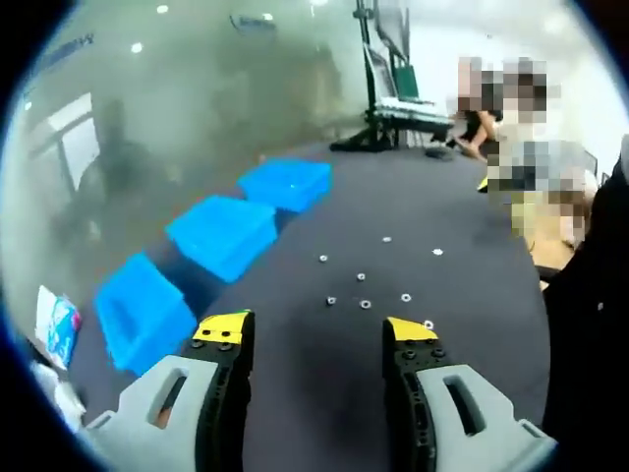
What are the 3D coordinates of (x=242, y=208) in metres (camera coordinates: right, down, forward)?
(-0.125, -0.030, 0.313)

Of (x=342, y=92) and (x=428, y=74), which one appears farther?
(x=428, y=74)

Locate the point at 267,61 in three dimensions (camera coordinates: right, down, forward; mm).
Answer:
(-178, -556, 515)

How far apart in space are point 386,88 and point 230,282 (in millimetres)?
872

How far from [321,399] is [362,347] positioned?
0.06m

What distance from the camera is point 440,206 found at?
0.34m

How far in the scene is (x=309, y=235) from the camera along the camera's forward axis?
31.3 cm

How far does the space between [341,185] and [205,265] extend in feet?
1.03

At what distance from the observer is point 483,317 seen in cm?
15.7

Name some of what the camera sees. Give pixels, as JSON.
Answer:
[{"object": "frosted glass wall", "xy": [177, 108]}]

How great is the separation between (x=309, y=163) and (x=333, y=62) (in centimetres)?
78.4

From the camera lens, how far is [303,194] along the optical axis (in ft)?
1.16

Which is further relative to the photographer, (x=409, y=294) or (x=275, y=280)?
(x=275, y=280)

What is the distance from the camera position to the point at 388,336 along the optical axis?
9.1cm

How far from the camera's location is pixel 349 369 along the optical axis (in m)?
0.15

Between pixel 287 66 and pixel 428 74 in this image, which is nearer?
pixel 287 66

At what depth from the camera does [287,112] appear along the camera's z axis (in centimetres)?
67.3

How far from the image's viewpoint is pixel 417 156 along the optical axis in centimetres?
57.9
